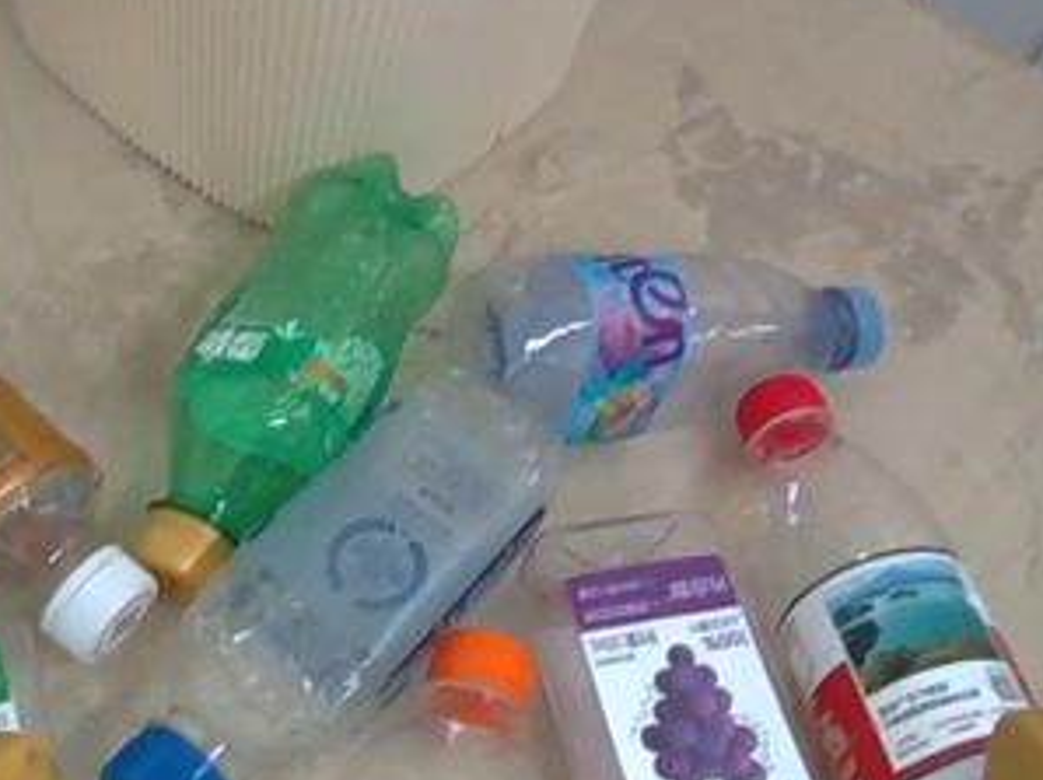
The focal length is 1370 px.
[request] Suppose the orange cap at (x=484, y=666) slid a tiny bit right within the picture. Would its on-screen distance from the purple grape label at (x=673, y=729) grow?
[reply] no
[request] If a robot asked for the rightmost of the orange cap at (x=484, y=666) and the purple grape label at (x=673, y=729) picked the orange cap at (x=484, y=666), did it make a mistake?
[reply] yes
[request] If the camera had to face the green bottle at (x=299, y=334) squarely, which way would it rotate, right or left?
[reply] left
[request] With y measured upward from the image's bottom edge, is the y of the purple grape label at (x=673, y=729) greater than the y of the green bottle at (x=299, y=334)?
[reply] no
